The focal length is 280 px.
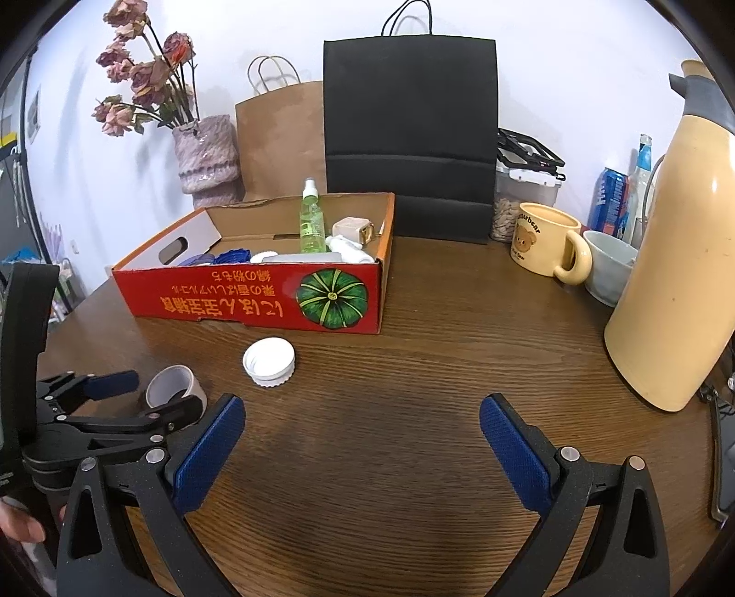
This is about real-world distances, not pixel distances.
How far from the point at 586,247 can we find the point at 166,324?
489 mm

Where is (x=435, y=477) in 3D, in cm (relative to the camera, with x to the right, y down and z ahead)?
(4.2, 9.6, 13.9)

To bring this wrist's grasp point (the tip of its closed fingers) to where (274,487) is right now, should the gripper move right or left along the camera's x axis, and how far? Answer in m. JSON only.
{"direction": "left", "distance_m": 0.053}

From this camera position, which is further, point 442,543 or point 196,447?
point 442,543

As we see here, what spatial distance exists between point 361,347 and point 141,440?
0.575 feet

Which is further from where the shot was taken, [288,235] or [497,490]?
[288,235]

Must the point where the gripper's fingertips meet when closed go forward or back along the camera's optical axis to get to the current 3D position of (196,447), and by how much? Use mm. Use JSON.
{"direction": "back", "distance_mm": 62}

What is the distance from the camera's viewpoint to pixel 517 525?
105 millimetres

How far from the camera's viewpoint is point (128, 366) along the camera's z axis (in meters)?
0.21

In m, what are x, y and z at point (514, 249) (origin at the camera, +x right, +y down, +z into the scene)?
(0.208, -0.085, 0.341)

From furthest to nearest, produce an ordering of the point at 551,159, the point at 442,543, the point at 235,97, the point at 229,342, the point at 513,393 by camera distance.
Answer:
1. the point at 235,97
2. the point at 551,159
3. the point at 229,342
4. the point at 513,393
5. the point at 442,543

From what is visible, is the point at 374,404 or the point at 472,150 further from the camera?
the point at 472,150

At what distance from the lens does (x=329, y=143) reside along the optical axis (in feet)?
1.19

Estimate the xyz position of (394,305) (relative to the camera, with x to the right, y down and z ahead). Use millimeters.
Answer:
(31, -6, 276)

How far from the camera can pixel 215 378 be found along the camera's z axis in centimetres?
20.4

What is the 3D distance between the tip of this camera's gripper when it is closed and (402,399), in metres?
0.07

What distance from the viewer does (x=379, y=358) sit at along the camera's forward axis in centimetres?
21.9

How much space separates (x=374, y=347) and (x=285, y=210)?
287mm

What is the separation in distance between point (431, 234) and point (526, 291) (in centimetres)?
17.3

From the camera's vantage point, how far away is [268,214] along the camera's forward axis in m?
0.41

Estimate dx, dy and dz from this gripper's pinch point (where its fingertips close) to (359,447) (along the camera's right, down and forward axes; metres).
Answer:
(-0.003, 0.047, 0.029)

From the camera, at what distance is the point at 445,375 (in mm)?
201

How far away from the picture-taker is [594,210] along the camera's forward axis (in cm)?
38.2

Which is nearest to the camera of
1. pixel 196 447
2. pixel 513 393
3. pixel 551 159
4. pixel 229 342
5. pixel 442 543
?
pixel 196 447

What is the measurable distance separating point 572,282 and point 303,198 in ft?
1.22

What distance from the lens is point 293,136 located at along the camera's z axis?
1.325 ft

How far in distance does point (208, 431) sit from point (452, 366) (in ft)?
0.58
